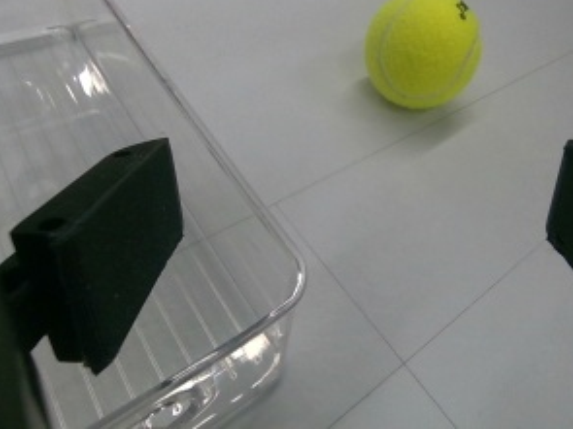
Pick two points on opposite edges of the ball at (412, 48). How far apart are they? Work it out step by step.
Actual size ~ 6.3 cm
Edge pixels: (364, 48), (480, 48)
Size in pixels = 480 - 364 = 116 px
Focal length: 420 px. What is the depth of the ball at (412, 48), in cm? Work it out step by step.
Depth = focal length * actual size / size in pixels = 420 * 6.3 / 116 = 22.8 cm
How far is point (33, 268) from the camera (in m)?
0.062
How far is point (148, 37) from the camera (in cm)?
26.7
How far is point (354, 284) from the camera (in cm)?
18.2
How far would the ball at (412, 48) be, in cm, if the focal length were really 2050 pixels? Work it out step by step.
Depth = focal length * actual size / size in pixels = 2050 * 6.3 / 116 = 111.3 cm
